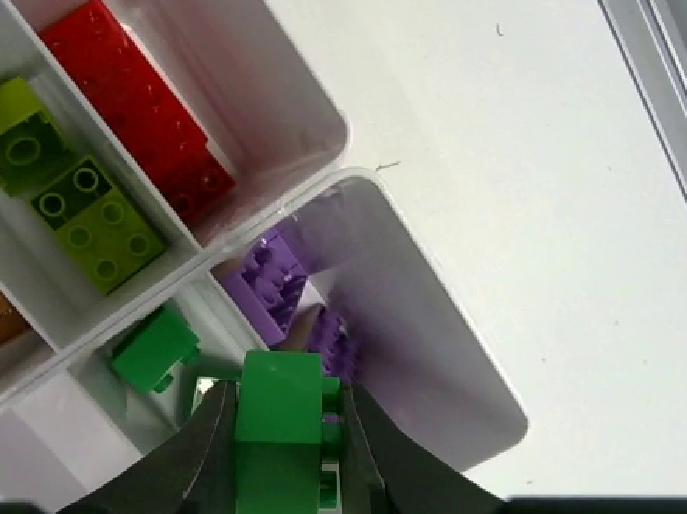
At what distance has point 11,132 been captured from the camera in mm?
221

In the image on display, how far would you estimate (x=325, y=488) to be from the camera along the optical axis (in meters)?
0.133

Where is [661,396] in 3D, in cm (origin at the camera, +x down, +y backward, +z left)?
(8.3, -36.8, -18.8)

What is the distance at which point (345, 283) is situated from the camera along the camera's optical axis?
9.91 inches

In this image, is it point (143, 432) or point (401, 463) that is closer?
point (401, 463)

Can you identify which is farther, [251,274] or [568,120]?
[568,120]

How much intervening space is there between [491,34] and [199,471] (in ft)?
0.955

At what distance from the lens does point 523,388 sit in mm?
335

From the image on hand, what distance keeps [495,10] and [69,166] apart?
0.220 meters

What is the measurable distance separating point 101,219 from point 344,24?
145 mm

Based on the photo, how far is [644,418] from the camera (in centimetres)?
36.4

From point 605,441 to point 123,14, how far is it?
0.335 meters

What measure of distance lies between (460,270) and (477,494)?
0.810 feet

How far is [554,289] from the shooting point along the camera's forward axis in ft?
1.112

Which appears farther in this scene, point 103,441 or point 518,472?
point 518,472

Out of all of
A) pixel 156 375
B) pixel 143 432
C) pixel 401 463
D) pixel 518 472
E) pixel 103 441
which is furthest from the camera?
pixel 518 472

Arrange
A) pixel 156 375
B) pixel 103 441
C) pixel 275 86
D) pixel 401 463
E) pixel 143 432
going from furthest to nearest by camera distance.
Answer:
pixel 103 441 → pixel 156 375 → pixel 143 432 → pixel 275 86 → pixel 401 463

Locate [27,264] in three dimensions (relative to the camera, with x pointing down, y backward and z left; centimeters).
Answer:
(0.3, -22.5, 12.1)

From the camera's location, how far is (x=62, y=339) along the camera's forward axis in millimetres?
183

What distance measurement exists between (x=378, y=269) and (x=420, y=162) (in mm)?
123

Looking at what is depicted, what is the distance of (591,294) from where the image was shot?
0.348 meters

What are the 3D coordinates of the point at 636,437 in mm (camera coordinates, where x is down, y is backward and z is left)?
(106, -363, -172)

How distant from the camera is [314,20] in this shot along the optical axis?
28.9 centimetres
